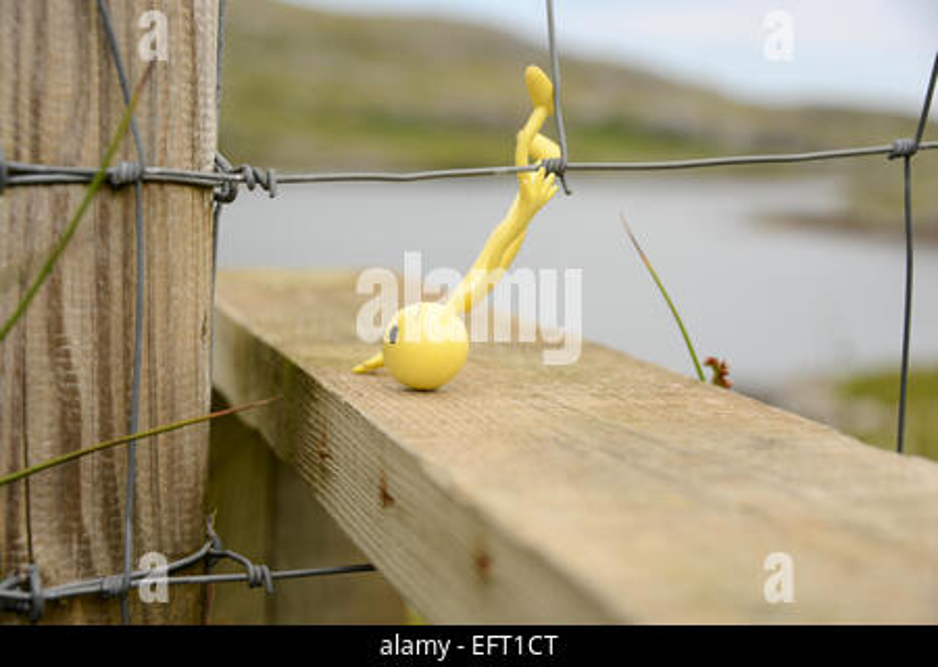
What distance separates the green grass blade seen at x=665, y=297 from the camera in inches? Reply in plain English. The green grass blade seen at x=665, y=297 sits about 20.0 inches away.
How much distance lies between the surface at x=192, y=17 and the yellow toy figure seen at x=440, y=324, point to point in inches? Reply in plain English. They're about 4.9 inches apart.
how far is the wire fence knot seen at x=244, y=178 from the yellow smiley head seen at x=426, y=344 in real life
I need it in inches. Reply in plain English. Approximately 3.1 inches.
depth of the wire fence knot seen at x=244, y=178
I need it in inches. Reply in plain English. Approximately 18.2 inches.
